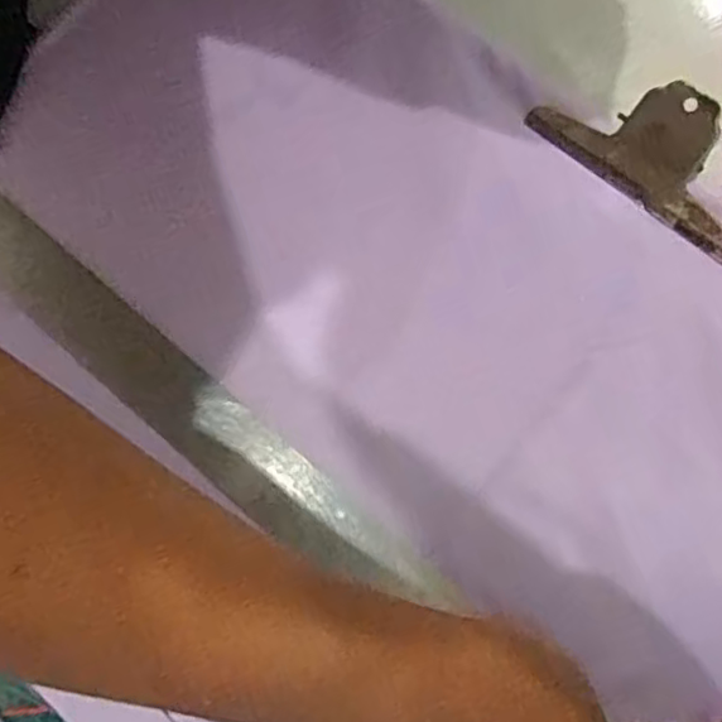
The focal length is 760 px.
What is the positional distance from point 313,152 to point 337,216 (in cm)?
4.5

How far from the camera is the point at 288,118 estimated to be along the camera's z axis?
0.45m

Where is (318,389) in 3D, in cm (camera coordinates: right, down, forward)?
(-2.2, 1.5, 39.2)

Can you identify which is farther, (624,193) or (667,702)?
(624,193)

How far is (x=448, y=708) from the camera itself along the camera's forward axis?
24.0 centimetres

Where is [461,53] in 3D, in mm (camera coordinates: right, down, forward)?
(59, -182, 444)

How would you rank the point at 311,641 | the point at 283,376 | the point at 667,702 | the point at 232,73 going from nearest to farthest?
1. the point at 311,641
2. the point at 667,702
3. the point at 283,376
4. the point at 232,73

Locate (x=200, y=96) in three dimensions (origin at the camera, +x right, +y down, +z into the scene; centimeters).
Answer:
(-9.4, -15.5, 45.0)

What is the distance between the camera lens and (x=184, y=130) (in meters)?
0.44

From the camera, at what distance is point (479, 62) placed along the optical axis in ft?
1.45

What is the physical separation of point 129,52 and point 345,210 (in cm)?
16.8

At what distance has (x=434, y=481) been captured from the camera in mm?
378

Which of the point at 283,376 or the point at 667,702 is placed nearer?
the point at 667,702

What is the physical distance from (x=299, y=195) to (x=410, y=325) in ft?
0.33

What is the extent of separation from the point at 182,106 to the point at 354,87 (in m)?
0.10

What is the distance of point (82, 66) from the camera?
1.506 feet

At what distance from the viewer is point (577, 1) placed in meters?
0.48

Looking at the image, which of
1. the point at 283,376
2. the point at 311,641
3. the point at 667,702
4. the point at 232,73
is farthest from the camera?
the point at 232,73

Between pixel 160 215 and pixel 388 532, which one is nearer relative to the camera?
pixel 388 532

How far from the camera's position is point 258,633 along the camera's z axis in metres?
0.22

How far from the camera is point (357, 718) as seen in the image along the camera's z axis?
23.0 centimetres

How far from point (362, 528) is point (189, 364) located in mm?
122

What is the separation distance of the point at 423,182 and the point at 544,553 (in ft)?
0.69
